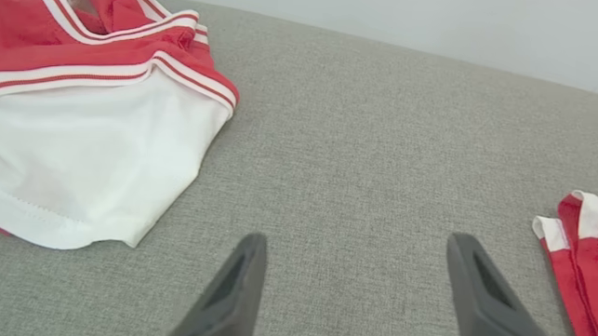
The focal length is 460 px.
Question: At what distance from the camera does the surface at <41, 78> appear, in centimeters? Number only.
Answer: 25.8

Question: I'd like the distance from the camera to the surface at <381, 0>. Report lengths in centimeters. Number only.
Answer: 59.3

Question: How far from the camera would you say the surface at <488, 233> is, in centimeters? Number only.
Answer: 24.8

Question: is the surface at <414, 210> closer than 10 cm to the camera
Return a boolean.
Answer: false

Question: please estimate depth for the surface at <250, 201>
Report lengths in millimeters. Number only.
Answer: 253

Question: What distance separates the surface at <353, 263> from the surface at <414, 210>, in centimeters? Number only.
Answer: 5.4

